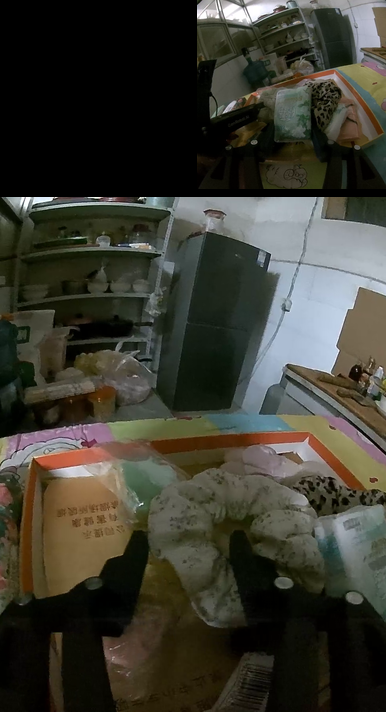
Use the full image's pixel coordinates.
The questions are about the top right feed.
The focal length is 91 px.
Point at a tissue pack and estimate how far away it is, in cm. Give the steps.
Location: (294, 113)
Endpoints: (273, 114), (310, 114)
Size in pixels = 310 - 273 = 37 px
True size ≈ 4.8 cm
Depth = focal length × true size / size in pixels = 91 × 4.8 / 37 = 11.8 cm
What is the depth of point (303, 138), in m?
0.096
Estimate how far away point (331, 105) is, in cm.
11.7
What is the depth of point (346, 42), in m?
1.317
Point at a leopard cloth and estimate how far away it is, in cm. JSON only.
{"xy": [326, 100], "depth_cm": 12.3}
